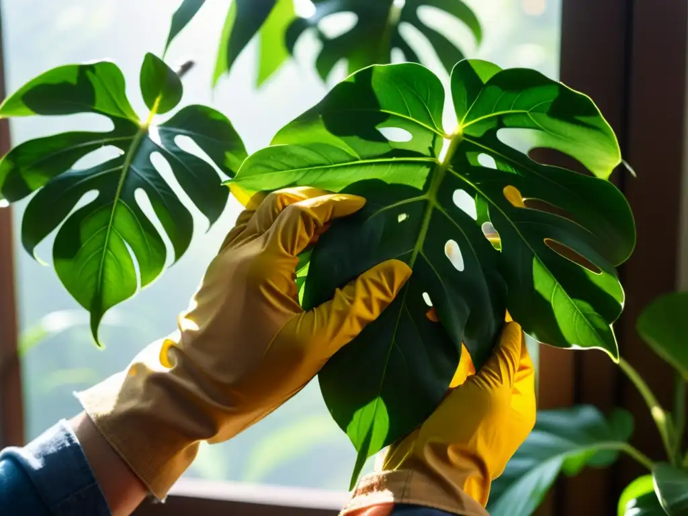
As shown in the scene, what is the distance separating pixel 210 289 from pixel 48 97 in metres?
0.28

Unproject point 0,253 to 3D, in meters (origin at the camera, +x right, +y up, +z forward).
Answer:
(-0.64, 0.01, 1.14)

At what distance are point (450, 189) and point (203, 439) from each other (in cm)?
35

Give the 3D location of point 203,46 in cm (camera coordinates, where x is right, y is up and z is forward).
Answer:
(-24, 36, 103)

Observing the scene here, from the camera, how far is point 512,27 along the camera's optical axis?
3.08ft

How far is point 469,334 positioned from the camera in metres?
0.54

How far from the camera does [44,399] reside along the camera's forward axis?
4.06ft

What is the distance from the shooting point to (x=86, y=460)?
0.64 metres

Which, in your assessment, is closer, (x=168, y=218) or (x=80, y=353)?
(x=168, y=218)

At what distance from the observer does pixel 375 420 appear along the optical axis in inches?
19.2

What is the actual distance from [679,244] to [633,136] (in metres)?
0.17

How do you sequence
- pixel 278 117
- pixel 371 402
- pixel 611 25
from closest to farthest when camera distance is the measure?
pixel 371 402 < pixel 611 25 < pixel 278 117

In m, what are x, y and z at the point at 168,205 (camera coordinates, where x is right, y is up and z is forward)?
(-0.20, 0.06, 0.69)

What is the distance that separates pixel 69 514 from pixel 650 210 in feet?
2.75

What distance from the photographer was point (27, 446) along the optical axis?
0.67m

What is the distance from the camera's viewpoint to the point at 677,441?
0.84 m

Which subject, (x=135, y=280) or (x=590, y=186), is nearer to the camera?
(x=590, y=186)

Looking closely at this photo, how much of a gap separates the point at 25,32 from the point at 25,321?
0.55 m

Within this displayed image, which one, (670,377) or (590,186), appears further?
(670,377)

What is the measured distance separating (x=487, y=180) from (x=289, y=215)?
19 centimetres

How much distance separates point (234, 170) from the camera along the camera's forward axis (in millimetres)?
665

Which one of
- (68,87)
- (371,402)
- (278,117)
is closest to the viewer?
(371,402)

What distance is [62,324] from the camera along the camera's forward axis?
120 centimetres
